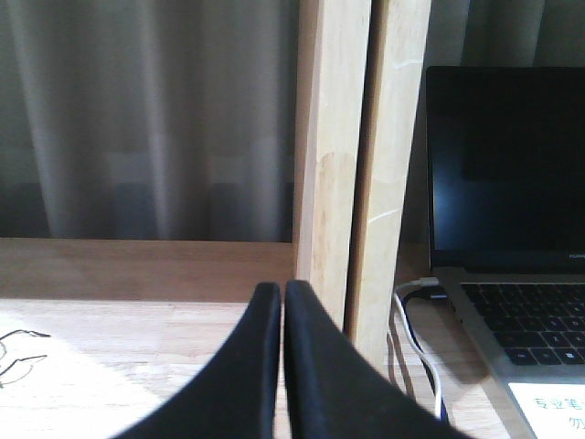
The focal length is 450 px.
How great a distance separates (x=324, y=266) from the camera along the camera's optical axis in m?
0.227

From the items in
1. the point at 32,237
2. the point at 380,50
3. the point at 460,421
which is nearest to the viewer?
the point at 380,50

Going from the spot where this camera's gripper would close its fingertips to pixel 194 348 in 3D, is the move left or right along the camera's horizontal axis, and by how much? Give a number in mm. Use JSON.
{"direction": "left", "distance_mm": 71}

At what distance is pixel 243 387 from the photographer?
0.234 feet

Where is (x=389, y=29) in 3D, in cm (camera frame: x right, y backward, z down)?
(4.5, -18.6, -7.1)

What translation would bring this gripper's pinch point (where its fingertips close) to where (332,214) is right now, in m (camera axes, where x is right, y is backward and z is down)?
(0.025, -0.096, -0.025)

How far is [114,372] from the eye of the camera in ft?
1.167

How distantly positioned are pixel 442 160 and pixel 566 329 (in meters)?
0.189

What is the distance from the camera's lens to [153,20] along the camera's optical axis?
52.3cm

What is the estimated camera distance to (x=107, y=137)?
1.874 feet

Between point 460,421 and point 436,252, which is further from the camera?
point 436,252

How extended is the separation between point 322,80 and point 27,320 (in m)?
0.362

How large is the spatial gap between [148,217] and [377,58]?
477 mm

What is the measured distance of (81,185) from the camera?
0.591 m

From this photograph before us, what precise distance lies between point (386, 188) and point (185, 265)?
1.095ft

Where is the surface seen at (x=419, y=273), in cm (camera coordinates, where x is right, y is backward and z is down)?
(15.0, -49.0, 7.5)

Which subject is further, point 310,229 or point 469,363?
point 469,363

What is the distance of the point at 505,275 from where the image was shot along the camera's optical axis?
474 millimetres

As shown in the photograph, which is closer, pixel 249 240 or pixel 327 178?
pixel 327 178

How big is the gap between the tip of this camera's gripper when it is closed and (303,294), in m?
0.016

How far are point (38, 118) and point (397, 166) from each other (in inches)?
19.50

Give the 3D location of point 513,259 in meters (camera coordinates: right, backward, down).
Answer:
(0.247, -0.483, 0.059)

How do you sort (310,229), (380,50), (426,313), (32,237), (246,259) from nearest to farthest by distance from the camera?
(380,50) → (310,229) → (426,313) → (246,259) → (32,237)

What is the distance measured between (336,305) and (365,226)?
4.5cm

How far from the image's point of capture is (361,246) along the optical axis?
232mm

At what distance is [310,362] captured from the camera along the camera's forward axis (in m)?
0.080

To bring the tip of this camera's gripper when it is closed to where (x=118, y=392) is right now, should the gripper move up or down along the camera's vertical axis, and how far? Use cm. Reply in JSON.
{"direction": "down", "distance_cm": 10.9}
